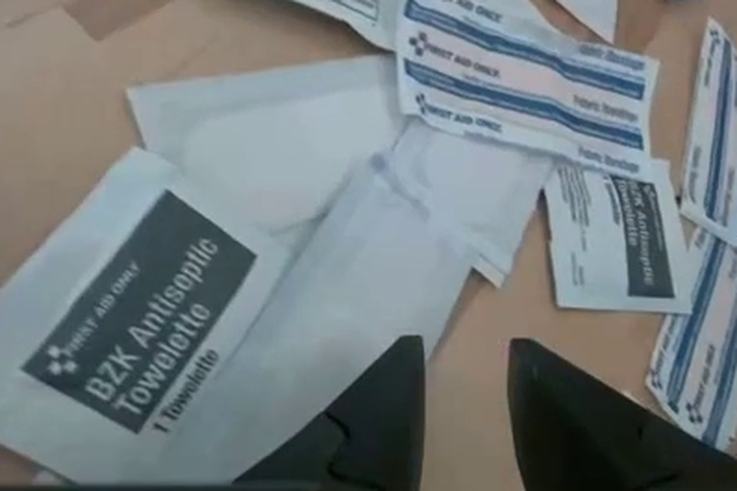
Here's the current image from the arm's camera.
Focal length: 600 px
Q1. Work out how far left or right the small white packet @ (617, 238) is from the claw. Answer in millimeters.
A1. right 50 mm

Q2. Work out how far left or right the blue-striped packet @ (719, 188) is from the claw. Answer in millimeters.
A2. right 99 mm

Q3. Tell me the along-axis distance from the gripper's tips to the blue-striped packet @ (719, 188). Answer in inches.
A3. 4.4 in

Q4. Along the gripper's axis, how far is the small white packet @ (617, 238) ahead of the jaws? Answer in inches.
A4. 2.7 in

